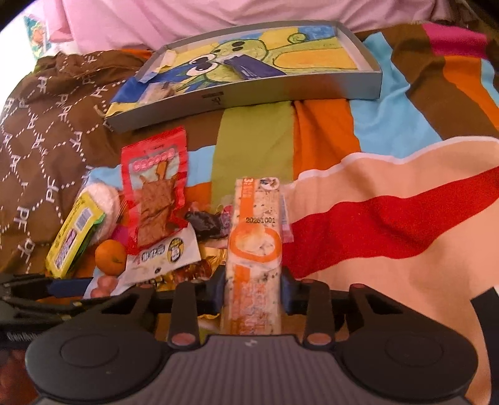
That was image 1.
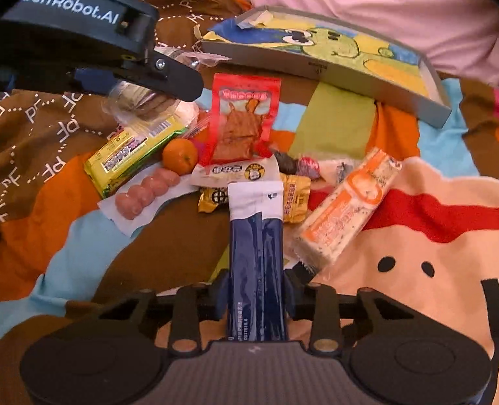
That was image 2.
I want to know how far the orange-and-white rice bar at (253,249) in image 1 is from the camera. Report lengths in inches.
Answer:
Roughly 5.1 inches from the viewpoint.
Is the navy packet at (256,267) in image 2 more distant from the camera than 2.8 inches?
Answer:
Yes.
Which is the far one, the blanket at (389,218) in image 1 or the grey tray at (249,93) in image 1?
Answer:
The grey tray is the more distant one.
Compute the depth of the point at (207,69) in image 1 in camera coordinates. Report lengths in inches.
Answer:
About 12.0 inches.
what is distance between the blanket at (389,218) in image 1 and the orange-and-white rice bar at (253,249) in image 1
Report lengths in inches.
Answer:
It's about 3.9 inches.
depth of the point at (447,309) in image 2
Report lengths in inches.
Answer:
About 4.2 inches from the camera.
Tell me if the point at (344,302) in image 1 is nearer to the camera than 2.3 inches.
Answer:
No.
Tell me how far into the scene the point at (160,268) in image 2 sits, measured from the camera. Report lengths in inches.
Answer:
Maybe 6.0 inches.
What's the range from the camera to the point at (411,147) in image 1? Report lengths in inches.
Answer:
It's about 6.1 inches away.
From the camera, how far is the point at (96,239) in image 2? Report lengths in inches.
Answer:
That's 6.3 inches.
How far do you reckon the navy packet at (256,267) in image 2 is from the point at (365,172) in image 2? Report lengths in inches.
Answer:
Roughly 4.9 inches.
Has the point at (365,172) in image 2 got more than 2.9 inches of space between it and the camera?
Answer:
Yes.
